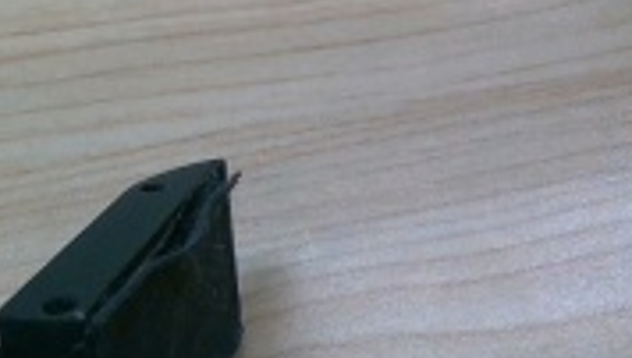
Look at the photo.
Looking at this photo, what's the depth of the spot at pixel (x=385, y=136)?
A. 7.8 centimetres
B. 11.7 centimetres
B
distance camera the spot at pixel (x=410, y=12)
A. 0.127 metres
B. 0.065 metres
A
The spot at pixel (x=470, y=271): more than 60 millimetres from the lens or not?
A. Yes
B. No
A
